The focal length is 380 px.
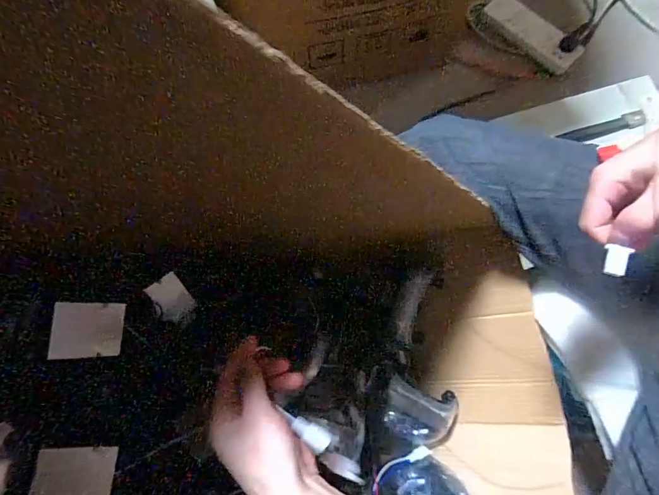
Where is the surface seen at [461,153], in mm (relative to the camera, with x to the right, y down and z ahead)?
(146, -104, 423)

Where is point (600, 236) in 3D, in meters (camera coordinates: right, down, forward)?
(0.186, -0.008, 0.262)

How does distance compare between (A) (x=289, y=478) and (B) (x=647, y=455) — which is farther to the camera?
(B) (x=647, y=455)

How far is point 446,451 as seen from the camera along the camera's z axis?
54.9cm

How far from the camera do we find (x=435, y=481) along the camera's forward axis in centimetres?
49.8

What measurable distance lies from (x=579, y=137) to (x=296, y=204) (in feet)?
1.677

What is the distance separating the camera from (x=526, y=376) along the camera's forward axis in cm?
50.9

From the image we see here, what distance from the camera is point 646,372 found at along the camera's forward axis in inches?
16.37

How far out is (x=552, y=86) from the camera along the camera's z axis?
0.843m

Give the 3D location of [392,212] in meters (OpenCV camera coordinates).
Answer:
(0.085, -0.047, 0.516)

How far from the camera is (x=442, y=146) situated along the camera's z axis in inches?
16.83

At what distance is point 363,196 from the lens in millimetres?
509

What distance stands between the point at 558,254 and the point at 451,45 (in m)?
0.602

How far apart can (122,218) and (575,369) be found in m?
0.588

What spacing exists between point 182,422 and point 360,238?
0.335 meters

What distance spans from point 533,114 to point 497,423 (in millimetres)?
505

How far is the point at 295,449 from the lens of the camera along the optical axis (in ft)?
0.817

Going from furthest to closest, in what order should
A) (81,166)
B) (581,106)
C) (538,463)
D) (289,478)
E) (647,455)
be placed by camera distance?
(581,106)
(538,463)
(81,166)
(647,455)
(289,478)

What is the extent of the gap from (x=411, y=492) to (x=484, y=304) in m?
0.264

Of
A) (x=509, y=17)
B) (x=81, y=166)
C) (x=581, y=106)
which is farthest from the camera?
(x=509, y=17)

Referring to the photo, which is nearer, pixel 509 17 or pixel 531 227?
pixel 531 227

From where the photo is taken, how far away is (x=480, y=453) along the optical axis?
528mm

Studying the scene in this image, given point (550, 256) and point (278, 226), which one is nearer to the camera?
point (550, 256)
